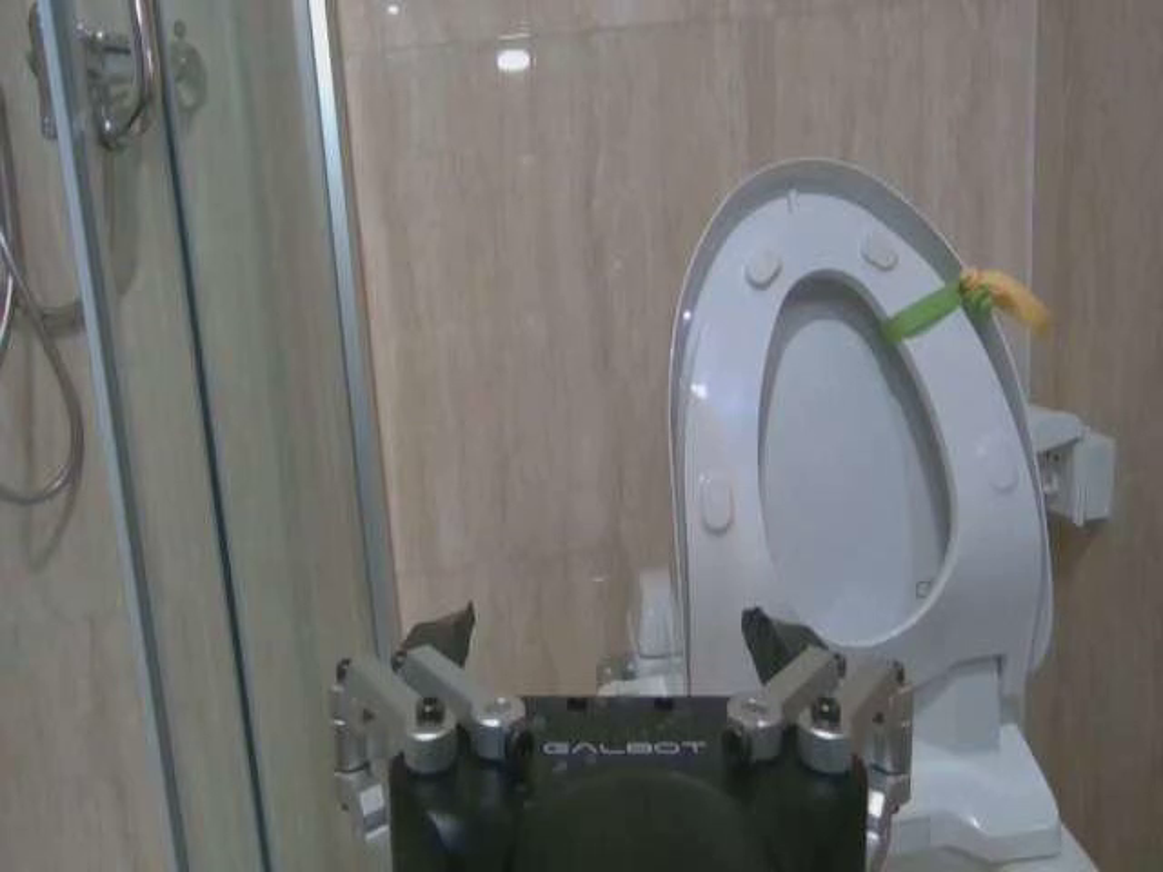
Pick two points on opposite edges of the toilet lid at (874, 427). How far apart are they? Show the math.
Real size ≈ 36.7 cm
Edge pixels: (673, 438), (1024, 419)
Size in pixels = √((1024 − 673)² + (438 − 419)²) = 352 px
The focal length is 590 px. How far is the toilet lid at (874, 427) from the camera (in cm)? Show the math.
Distance from the camera = focal length × real size ÷ size in pixels = 590 × 36.7 ÷ 352 = 61.5 cm
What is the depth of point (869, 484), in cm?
66.6
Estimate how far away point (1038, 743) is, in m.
1.007
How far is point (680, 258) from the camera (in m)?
0.910
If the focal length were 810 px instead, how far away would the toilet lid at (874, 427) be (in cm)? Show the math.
Distance from the camera = focal length × real size ÷ size in pixels = 810 × 36.7 ÷ 352 = 84.5 cm
